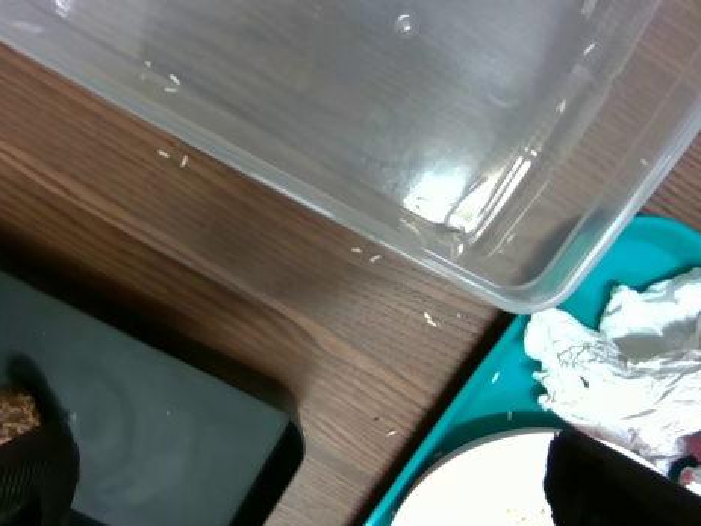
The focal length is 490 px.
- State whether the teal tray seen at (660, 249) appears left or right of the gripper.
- My answer: right.
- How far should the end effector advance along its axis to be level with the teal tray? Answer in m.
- It's 0.173 metres.
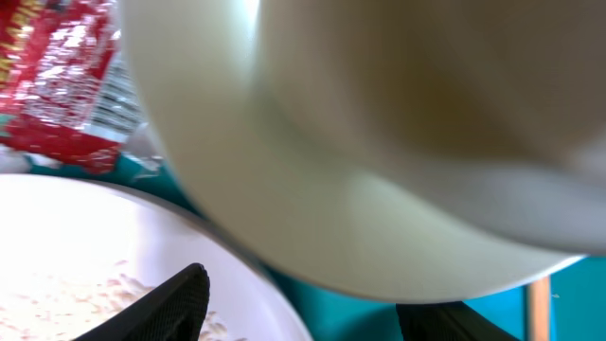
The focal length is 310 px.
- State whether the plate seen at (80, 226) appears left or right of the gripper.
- My answer: left.
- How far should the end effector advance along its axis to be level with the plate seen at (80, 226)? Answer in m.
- It's 0.020 metres.
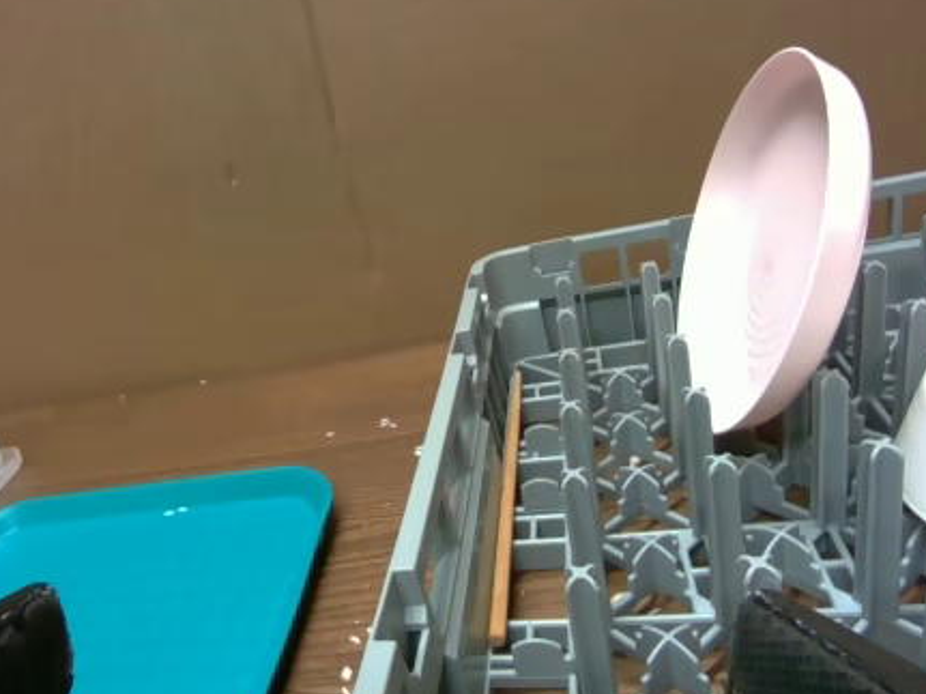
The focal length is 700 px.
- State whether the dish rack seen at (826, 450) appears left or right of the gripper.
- My answer: right.
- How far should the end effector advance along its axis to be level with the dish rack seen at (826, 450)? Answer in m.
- It's 0.182 metres.
